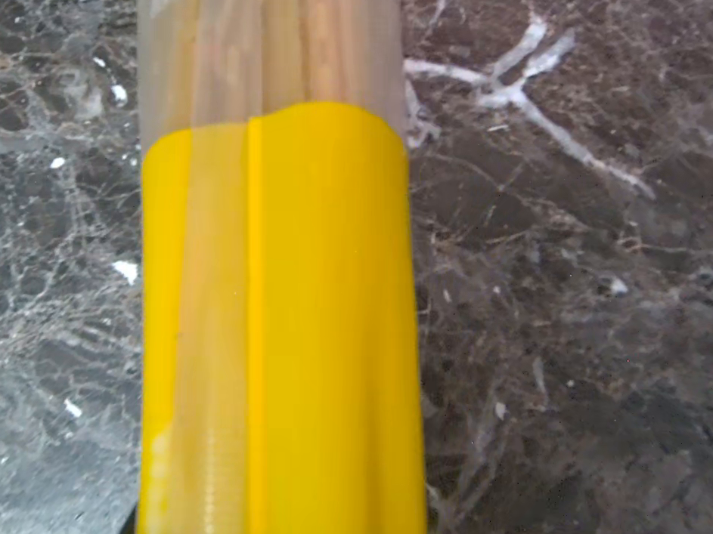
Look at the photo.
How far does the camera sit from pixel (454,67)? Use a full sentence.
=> Pixel (454,67) is at a depth of 15.9 centimeters.
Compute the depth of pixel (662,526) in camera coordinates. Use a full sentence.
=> Pixel (662,526) has a depth from the camera of 15.0 centimeters.
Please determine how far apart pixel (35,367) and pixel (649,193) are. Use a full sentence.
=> As the crow flies, pixel (35,367) to pixel (649,193) is 18.3 centimeters.
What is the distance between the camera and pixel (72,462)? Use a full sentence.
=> The camera sees pixel (72,462) at a depth of 13.9 centimeters.
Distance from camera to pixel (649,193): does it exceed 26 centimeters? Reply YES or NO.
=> NO.
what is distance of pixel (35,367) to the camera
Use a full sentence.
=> In camera coordinates, pixel (35,367) has a depth of 14.1 centimeters.
